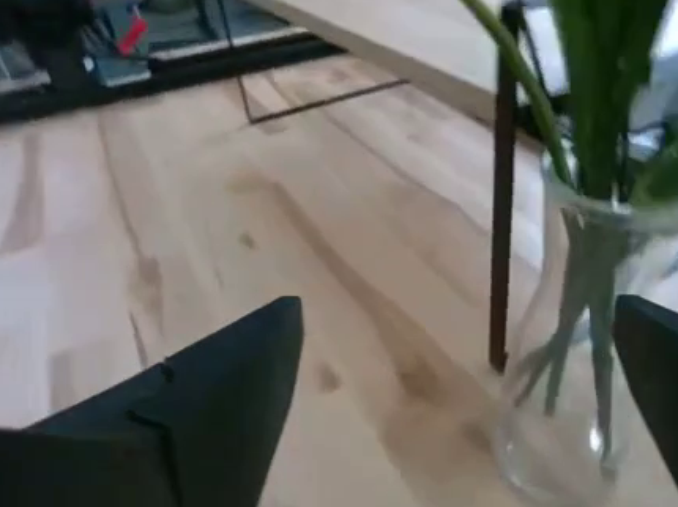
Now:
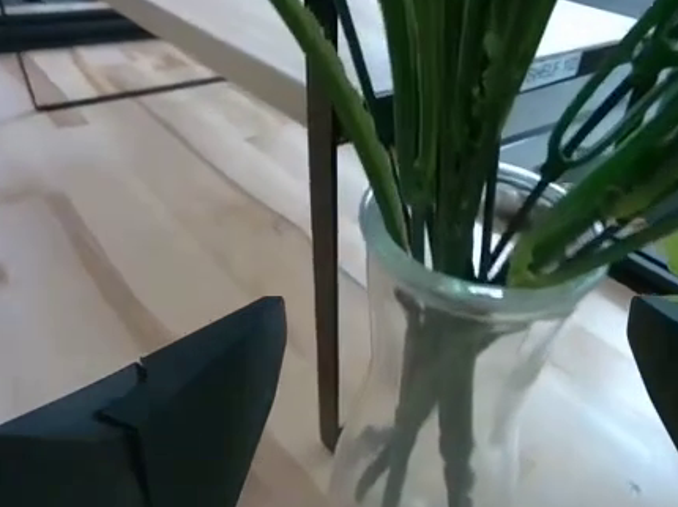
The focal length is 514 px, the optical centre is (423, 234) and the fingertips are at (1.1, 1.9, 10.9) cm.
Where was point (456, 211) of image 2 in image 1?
[604, 162]
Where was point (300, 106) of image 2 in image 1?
[474, 98]
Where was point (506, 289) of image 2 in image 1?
[634, 208]
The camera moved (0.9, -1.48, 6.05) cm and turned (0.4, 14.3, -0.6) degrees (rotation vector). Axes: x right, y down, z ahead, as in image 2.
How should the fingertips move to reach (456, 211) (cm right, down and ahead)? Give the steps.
Match in image 1: (604, 162)
Lens distortion: small
Without the rotation = (604, 162) rotated by (-0.4, -14.3, 0.6) degrees = (469, 171)
Disparity in y = 171 - 211 = -40 px
Pixels from centre = 171 - 234 = -63 px
Depth = (focal length * move down - pixels from centre * move ahead) / disparity = (514 * (-1.48) - (-63) * 6.05) / (-40) = (-760.72 - (-381.15)) / (-40) = -379.57 / (-40) = 9.5 cm
Right of the camera = (x - centre x) * depth / focal length = (456 - 423) * 9.5 / 514 = 0.6 cm
Down from the camera = (y - centre y) * depth / focal length = (211 - 234) * 9.5 / 514 = -0.4 cm
From the fingertips = (right, down, depth) - fingertips = (0.6, -0.4, 9.5) - (1.1, 1.9, 10.9) = (-0.5, -2.3, -1.4) cm
Between the fingers? no
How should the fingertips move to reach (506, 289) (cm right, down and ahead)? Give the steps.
Match in image 1: (634, 208)
Lens distortion: small
Without the rotation = (634, 208) rotated by (-0.4, -14.3, 0.6) degrees = (496, 215)
Disparity in y = 215 - 289 = -74 px
Pixels from centre = 215 - 234 = -19 px
Depth = (focal length * move down - pixels from centre * move ahead) / disparity = (514 * (-1.48) - (-19) * 6.05) / (-74) = (-760.72 - (-114.95)) / (-74) = -645.77 / (-74) = 8.7 cm
Right of the camera = (x - centre x) * depth / focal length = (506 - 423) * 8.7 / 514 = 1.4 cm
Down from the camera = (y - centre y) * depth / focal length = (289 - 234) * 8.7 / 514 = 0.9 cm
From the fingertips = (right, down, depth) - fingertips = (1.4, 0.9, 8.7) - (1.1, 1.9, 10.9) = (0.3, -1.0, -2.2) cm
Between the fingers? maybe
